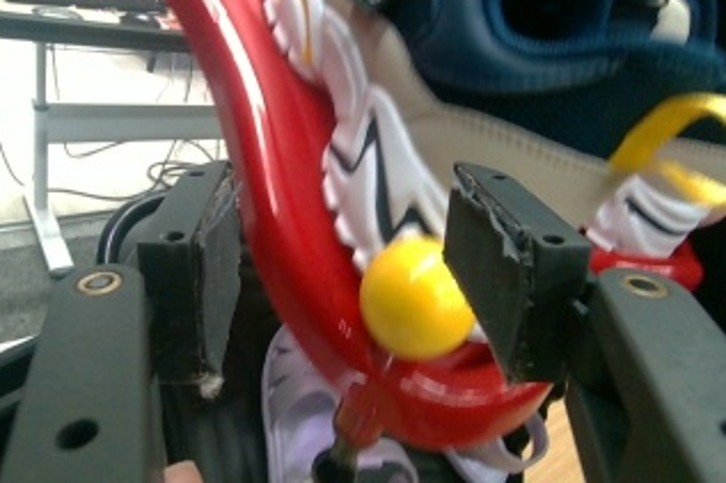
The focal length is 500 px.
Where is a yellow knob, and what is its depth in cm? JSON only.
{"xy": [411, 301], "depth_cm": 12.6}
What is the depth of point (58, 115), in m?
1.59
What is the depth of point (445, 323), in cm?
12.6
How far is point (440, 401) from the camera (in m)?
0.15
